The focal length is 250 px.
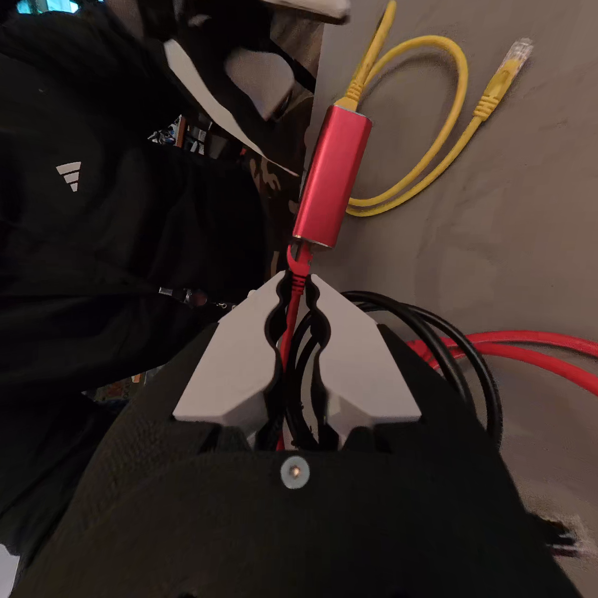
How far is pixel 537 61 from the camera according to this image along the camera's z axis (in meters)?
0.152

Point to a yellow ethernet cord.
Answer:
[356, 87]

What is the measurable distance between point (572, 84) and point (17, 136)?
46.8 centimetres

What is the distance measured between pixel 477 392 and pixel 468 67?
23.1 centimetres

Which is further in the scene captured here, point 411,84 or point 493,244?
point 411,84

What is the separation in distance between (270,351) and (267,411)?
1.8cm

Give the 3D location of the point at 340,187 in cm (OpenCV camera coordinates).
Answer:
(2.1, -5.5, 12.4)

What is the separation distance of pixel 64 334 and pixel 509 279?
0.445m

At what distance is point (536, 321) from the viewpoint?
0.444ft

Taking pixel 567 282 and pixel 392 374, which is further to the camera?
pixel 567 282

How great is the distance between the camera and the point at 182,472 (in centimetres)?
4.9

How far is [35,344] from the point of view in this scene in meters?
0.297

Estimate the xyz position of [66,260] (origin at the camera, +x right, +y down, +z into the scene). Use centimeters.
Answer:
(-27.3, -4.5, 29.4)

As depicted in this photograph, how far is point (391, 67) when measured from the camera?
0.244 metres

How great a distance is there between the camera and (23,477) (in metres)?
0.272

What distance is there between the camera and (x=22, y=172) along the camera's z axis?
0.270m

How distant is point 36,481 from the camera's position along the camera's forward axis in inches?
10.83

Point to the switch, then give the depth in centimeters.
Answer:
[330,181], 12.3 centimeters

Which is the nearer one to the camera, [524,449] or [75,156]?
[524,449]
